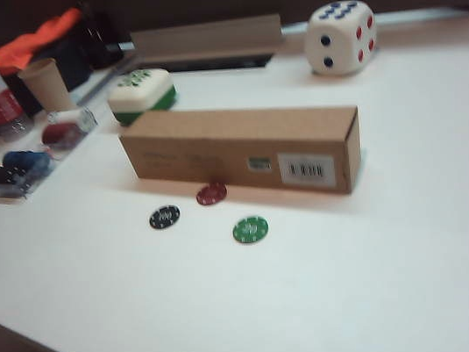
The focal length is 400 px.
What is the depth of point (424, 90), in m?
0.525
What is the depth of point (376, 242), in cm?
37.0
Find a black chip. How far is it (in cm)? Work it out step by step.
Location: (165, 217)
Edges: (150, 224), (179, 210)
Size in the image = √((179 - 150)² + (224 - 210)²) = 32 px
Actual size ≈ 3.9 cm
Distance = focal length · actual size / size in the image = 400 · 3.9 / 32 = 48.8 cm
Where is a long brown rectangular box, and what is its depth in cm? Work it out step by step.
Location: (242, 154)
Edges: (239, 110), (241, 186)
Size in the image = √((241 - 239)² + (186 - 110)²) = 76 px
Actual size ≈ 9.1 cm
Distance = focal length · actual size / size in the image = 400 · 9.1 / 76 = 47.9 cm
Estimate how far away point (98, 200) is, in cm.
54.7
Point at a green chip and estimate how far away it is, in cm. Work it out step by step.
Location: (250, 230)
Edges: (232, 229), (268, 229)
Size in the image = 268 - 232 = 36 px
Actual size ≈ 3.9 cm
Distance = focal length · actual size / size in the image = 400 · 3.9 / 36 = 43.3 cm
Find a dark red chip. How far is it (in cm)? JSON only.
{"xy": [213, 194], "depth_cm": 48.6}
